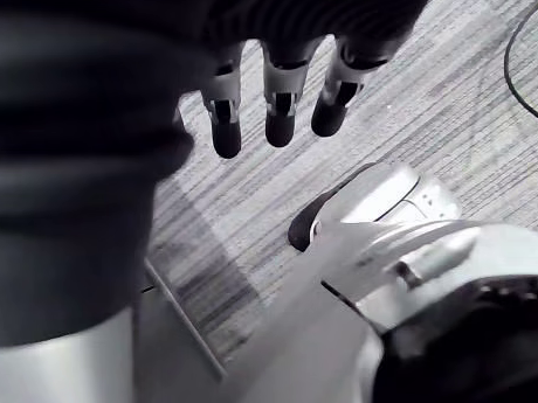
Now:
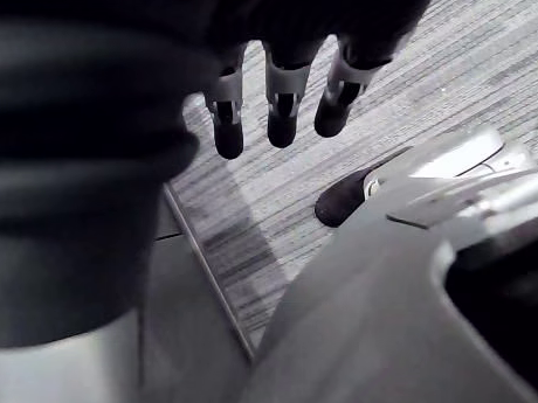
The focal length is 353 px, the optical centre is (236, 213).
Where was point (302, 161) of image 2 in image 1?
[268, 192]
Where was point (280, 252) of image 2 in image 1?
[261, 286]
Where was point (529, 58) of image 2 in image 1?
[461, 68]
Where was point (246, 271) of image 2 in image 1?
[228, 311]
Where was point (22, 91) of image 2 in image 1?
on the gripper
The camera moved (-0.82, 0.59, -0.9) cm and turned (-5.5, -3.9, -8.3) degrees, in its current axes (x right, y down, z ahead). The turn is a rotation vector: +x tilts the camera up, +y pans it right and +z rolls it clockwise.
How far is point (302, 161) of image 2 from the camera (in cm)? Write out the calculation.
Match in image 1: (268, 192)
Lens distortion: small
Without the rotation = (268, 192) rotated by (5.5, 3.9, 8.3) degrees = (298, 164)
Parallax in x = 298 − 302 = -4 px, too small to triangulate
Depth by eye ≈ 60.6 cm
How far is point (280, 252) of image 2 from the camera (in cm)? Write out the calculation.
Match in image 1: (261, 286)
Lens distortion: small
Without the rotation = (261, 286) rotated by (5.5, 3.9, 8.3) degrees = (276, 256)
Parallax in x = 276 − 280 = -4 px, too small to triangulate
Depth by eye ≈ 63.2 cm
